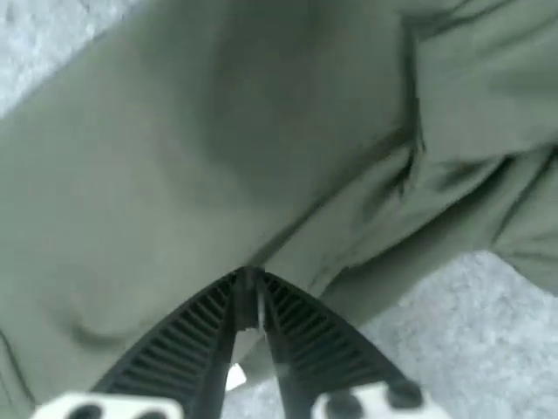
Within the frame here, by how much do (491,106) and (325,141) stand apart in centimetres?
5.9

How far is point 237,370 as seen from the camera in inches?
7.19

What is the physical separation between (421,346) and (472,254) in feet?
0.158

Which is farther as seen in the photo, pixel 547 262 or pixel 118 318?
pixel 118 318

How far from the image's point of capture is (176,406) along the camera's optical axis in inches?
2.90

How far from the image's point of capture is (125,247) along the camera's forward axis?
169 millimetres

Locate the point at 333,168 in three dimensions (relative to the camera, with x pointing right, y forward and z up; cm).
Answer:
(2.2, 15.7, 1.7)

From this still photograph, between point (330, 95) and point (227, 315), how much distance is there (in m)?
0.089

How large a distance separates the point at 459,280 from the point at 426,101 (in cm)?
7.8

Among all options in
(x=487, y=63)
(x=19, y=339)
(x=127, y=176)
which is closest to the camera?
(x=487, y=63)

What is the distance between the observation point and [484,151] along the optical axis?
5.61 inches

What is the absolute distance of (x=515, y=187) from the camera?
0.150m

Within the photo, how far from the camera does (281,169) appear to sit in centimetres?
15.7

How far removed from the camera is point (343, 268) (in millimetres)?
169

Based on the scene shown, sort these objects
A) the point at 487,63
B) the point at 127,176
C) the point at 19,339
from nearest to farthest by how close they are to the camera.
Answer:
the point at 487,63 < the point at 127,176 < the point at 19,339

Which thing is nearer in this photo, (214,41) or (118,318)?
(214,41)

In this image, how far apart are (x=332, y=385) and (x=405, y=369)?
0.390 ft

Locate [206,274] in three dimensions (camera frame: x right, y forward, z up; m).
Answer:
(-0.031, 0.172, -0.028)

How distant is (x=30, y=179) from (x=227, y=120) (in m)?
0.085

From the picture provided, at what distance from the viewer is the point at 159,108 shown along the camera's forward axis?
0.500ft

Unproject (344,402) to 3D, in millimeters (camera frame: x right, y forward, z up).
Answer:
(13, 74, -36)

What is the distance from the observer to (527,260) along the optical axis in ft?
0.527

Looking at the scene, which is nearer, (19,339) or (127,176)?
(127,176)
